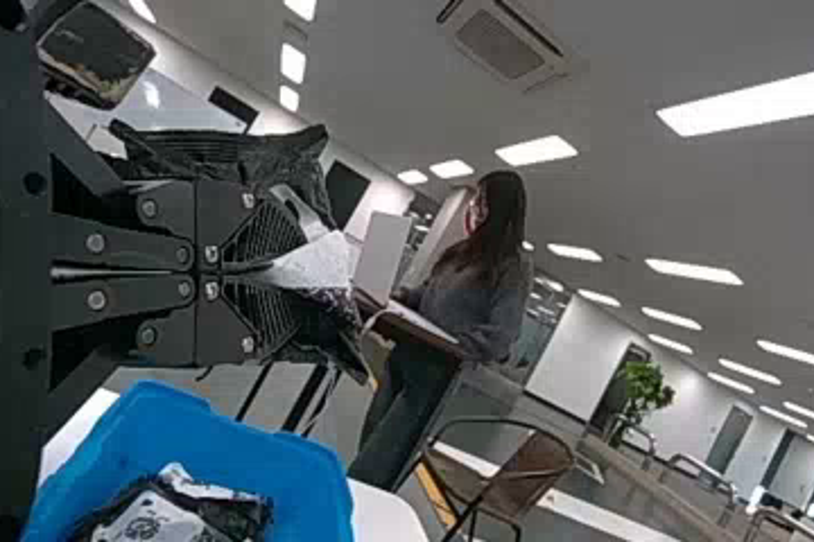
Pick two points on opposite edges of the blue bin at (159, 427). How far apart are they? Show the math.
Physical size ~ 26.8 cm
Opposite edges: (68, 461), (338, 461)
Size in the image = 338 - 68 = 270 px
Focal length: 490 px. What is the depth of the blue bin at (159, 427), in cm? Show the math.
Depth = focal length * physical size / size in the image = 490 * 26.8 / 270 = 48.6 cm
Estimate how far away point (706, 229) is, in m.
4.089
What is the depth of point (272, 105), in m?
6.564
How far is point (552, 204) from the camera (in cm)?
533.6
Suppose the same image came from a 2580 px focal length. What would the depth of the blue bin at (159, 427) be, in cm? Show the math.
Depth = focal length * physical size / size in the image = 2580 * 26.8 / 270 = 256.1 cm
